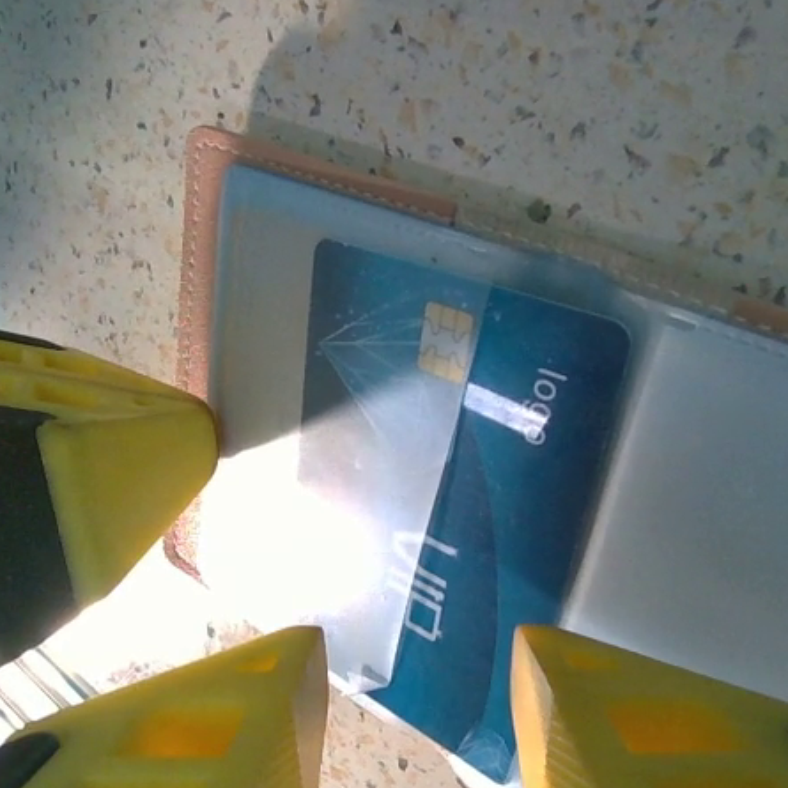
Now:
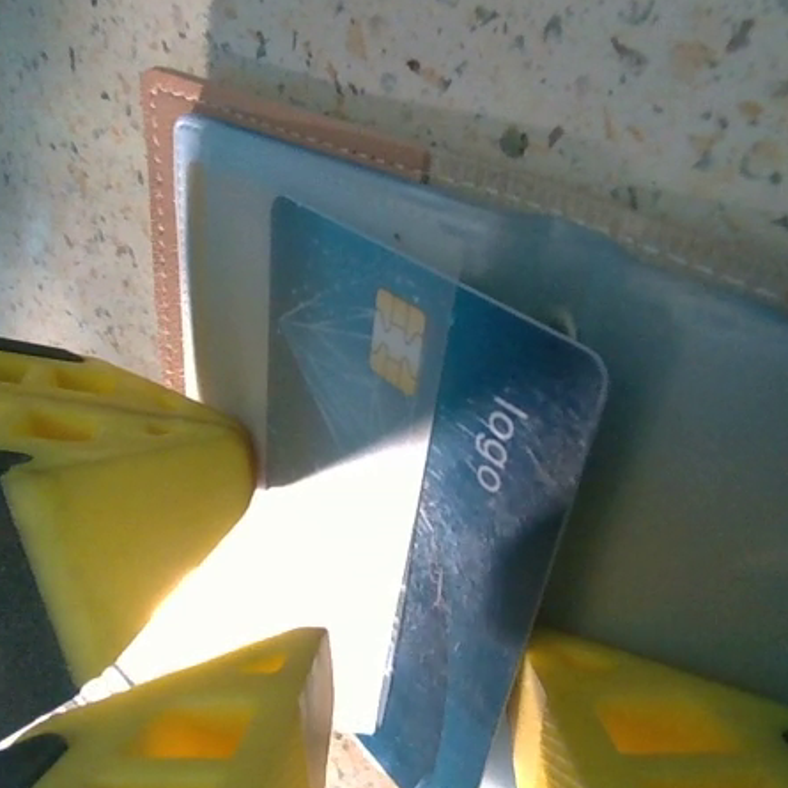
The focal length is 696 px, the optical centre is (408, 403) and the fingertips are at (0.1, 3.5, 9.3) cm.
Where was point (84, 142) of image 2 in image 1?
[110, 163]
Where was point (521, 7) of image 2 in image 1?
[554, 112]
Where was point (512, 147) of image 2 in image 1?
[537, 215]
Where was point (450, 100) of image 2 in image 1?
[488, 172]
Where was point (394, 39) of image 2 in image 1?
[442, 120]
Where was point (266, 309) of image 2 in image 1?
[302, 326]
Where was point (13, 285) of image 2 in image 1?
out of view
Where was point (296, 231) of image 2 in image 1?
[343, 264]
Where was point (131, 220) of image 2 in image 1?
[154, 238]
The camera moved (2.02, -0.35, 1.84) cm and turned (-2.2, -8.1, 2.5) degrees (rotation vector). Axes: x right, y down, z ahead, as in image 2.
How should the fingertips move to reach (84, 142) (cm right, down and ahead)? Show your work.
In image 1: (110, 163)
Lens distortion: small
Corrected for the turn = (110, 163) rotated by (2.2, 8.1, -2.5) degrees = (207, 156)
Disparity in x = 207 - 84 = 123 px
Pixels from centre = 207 - 408 = -201 px
Depth = (focal length * move right - pixels from centre * move ahead) / disparity = (696 * 2.02 - (-201) * 1.84) / 123 = (1405.92 - (-369.84)) / 123 = 1775.76 / 123 = 14.4 cm
Right of the camera = (x - centre x) * depth / focal length = (84 - 408) * 14.4 / 696 = -6.7 cm
Down from the camera = (y - centre y) * depth / focal length = (142 - 403) * 14.4 / 696 = -5.4 cm
From the fingertips = (right, down, depth) - fingertips = (-6.7, -5.4, 14.4) - (0.1, 3.5, 9.3) = (-6.8, -8.9, 5.1) cm
If I closed now, would that point be between the fingertips? no
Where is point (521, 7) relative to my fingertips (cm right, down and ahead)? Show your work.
In image 1: (554, 112)
Lens distortion: small
Corrected for the turn = (554, 112) rotated by (2.2, 8.1, -2.5) degrees = (650, 59)
Disparity in x = 650 - 521 = 129 px
Pixels from centre = 650 - 408 = 242 px
Depth = (focal length * move right - pixels from centre * move ahead) / disparity = (696 * 2.02 - 242 * 1.84) / 129 = (1405.92 - 445.28) / 129 = 960.64 / 129 = 7.4 cm
Right of the camera = (x - centre x) * depth / focal length = (521 - 408) * 7.4 / 696 = 1.2 cm
Down from the camera = (y - centre y) * depth / focal length = (7 - 403) * 7.4 / 696 = -4.2 cm
From the fingertips = (right, down, depth) - fingertips = (1.2, -4.2, 7.4) - (0.1, 3.5, 9.3) = (1.1, -7.7, -1.9) cm
If I closed now, would that point be between the fingertips? no
